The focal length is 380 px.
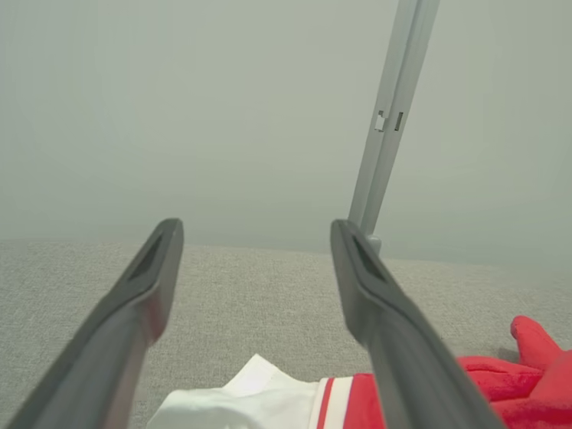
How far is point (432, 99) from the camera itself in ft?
2.29

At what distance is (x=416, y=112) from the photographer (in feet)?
2.31

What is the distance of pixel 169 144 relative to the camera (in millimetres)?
654

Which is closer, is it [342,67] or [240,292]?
[240,292]

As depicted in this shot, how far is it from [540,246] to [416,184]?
1.122 ft

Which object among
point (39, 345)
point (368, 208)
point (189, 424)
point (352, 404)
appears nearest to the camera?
point (189, 424)

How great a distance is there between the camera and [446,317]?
374 millimetres

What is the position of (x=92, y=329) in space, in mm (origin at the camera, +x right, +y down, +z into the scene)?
(-36, 22, 67)

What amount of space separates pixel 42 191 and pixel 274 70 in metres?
0.48

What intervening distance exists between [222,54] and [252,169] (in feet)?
0.67

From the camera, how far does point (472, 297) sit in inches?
16.58

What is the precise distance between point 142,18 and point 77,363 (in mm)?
636

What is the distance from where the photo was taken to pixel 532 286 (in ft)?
1.55

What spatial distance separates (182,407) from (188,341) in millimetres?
116

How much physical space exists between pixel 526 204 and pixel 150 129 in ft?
2.50

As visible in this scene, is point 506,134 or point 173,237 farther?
point 506,134

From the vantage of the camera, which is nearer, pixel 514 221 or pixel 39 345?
pixel 39 345

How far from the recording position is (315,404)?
212 mm

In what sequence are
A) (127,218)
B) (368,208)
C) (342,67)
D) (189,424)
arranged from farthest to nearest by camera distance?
(368,208)
(127,218)
(342,67)
(189,424)

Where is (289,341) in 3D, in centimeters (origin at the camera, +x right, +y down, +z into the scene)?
(0.2, 10.4, 30.9)

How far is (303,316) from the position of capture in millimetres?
341

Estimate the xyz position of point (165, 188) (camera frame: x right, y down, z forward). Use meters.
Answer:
(-0.227, -0.050, 0.688)

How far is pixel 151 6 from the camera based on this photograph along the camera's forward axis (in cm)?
56.0
